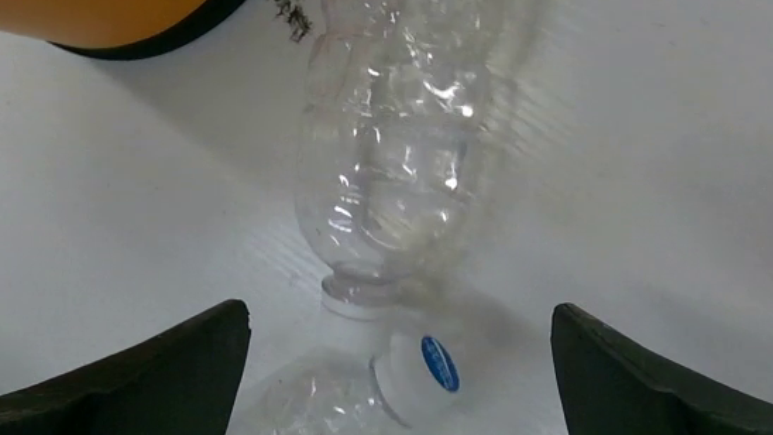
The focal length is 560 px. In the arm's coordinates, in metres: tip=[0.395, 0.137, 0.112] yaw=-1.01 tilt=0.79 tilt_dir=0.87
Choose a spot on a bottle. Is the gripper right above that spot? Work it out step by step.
Bottle: at (323, 431)
Spot straight below the gripper: (469, 262)
Gap right in the picture ≈ -0.072 m
Gap up in the picture ≈ -0.088 m
Picture right, in the arm's axes = (cos(yaw), sin(yaw)) = (cos(-1.01), sin(-1.01)) = (0.532, -0.847)
Picture up, in the arm's axes = (-sin(yaw), cos(yaw)) = (0.847, 0.532)
Move = gap right * picture right + gap up * picture up = -0.072 * (0.532, -0.847) + (-0.088) * (0.847, 0.532) = (-0.113, 0.014) m
Target = tip + move = (0.395, 0.137) + (-0.113, 0.014) = (0.282, 0.151) m
Length of the move = sqrt((-0.113)^2 + 0.014^2) = 0.114 m
Lined up (within 0.02 m)? 0.114 >= 0.02, so no
